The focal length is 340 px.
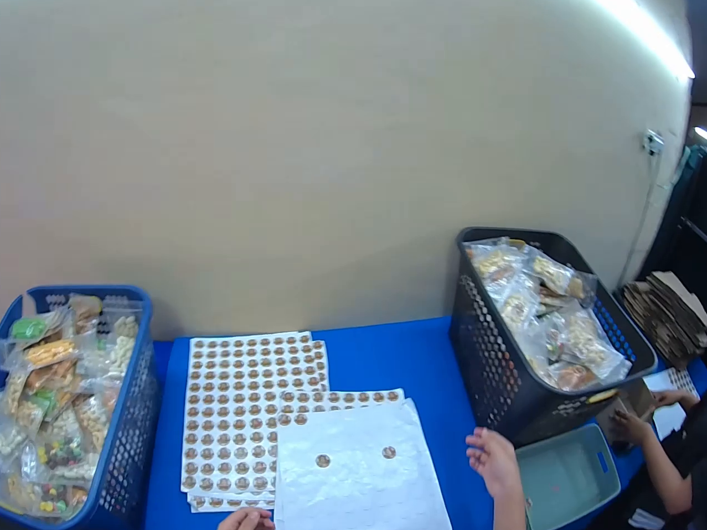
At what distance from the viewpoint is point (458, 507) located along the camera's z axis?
0.60 meters

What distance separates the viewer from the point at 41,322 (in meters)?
0.51

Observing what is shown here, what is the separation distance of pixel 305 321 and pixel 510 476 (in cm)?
72.9

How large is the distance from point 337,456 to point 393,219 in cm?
59.6

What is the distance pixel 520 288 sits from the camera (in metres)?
0.80

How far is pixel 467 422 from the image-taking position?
2.722ft

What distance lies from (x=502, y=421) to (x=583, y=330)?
32.1 cm

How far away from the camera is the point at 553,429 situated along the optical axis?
2.025 ft

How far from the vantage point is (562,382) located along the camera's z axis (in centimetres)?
62.1

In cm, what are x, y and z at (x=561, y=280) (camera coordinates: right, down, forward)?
(58.9, 3.8, 82.3)

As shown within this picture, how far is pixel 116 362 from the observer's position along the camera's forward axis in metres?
0.57

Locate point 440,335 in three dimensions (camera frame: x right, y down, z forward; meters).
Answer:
(0.281, 0.219, 1.041)

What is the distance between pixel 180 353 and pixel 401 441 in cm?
64.7

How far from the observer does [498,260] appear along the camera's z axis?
84.9cm

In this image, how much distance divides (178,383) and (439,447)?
69.6 cm

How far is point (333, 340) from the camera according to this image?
3.266ft

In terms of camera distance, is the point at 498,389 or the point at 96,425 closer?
the point at 96,425

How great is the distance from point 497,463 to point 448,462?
0.34 metres

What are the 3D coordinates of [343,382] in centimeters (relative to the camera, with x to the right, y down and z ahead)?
(-1.9, 30.8, 86.3)
